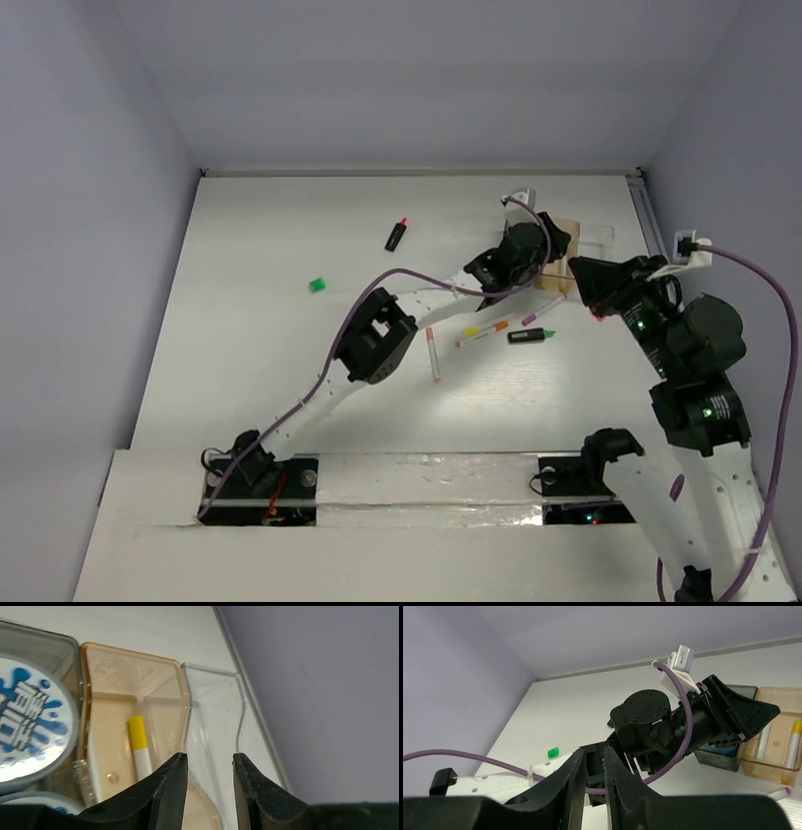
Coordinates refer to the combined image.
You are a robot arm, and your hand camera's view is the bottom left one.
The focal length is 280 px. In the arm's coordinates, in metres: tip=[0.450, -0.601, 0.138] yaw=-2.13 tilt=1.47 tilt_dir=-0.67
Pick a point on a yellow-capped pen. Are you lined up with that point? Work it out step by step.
Yellow-capped pen: pixel (138, 743)
Spot straight below the gripper: (110, 799)
Gap right in the picture ≈ 0.009 m
Gap up in the picture ≈ 0.047 m
Picture right, in the arm's axes = (cos(yaw), sin(yaw)) = (cos(-2.13), sin(-2.13)) = (-0.531, -0.848)
Picture up, in the arm's axes = (-sin(yaw), cos(yaw)) = (0.848, -0.531)
Move = gap right × picture right + gap up × picture up = 0.009 × (-0.531, -0.848) + 0.047 × (0.848, -0.531) = (0.035, -0.033) m
New position = tip + move = (0.450, -0.601) + (0.035, -0.033) = (0.485, -0.634) m
Distance to move = √(0.035² + (-0.033)²) = 0.048 m
Lined up (within 0.02 m)? 0.048 ≥ 0.02, so no
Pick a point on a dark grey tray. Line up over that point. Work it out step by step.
Dark grey tray: pixel (58, 648)
Spot straight below the gripper: (110, 799)
Gap right in the picture ≈ -0.078 m
Gap up in the picture ≈ 0.056 m
Picture right, in the arm's axes = (cos(yaw), sin(yaw)) = (cos(-2.13), sin(-2.13)) = (-0.531, -0.848)
Picture up, in the arm's axes = (-sin(yaw), cos(yaw)) = (0.848, -0.531)
Move = gap right × picture right + gap up × picture up = -0.078 × (-0.531, -0.848) + 0.056 × (0.848, -0.531) = (0.089, 0.036) m
New position = tip + move = (0.450, -0.601) + (0.089, 0.036) = (0.539, -0.565) m
Distance to move = √(0.089² + 0.036²) = 0.096 m
Lined up before the move (within 0.02 m)? 0.096 ≥ 0.02, so no
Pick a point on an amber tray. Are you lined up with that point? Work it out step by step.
Amber tray: pixel (158, 687)
Spot straight below the gripper: (110, 799)
Gap right in the picture ≈ 0.007 m
Gap up in the picture ≈ 0.092 m
Picture right, in the arm's axes = (cos(yaw), sin(yaw)) = (cos(-2.13), sin(-2.13)) = (-0.531, -0.848)
Picture up, in the arm's axes = (-sin(yaw), cos(yaw)) = (0.848, -0.531)
Move = gap right × picture right + gap up × picture up = 0.007 × (-0.531, -0.848) + 0.092 × (0.848, -0.531) = (0.074, -0.055) m
New position = tip + move = (0.450, -0.601) + (0.074, -0.055) = (0.524, -0.656) m
Distance to move = √(0.074² + (-0.055)²) = 0.092 m
Lined up (within 0.02 m)? 0.092 ≥ 0.02, so no
